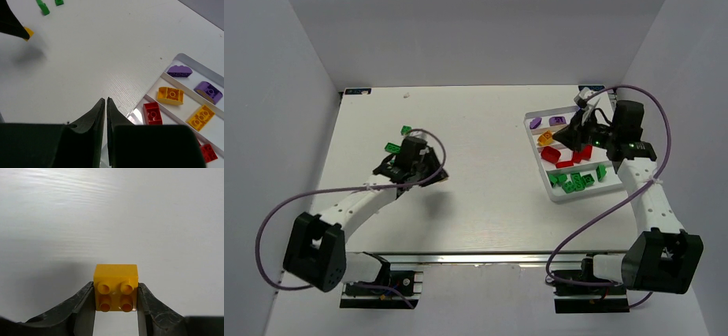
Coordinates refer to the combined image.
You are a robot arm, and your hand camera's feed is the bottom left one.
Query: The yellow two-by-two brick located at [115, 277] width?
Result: about 3.1 centimeters
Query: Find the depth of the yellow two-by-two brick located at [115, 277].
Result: about 12.8 centimeters
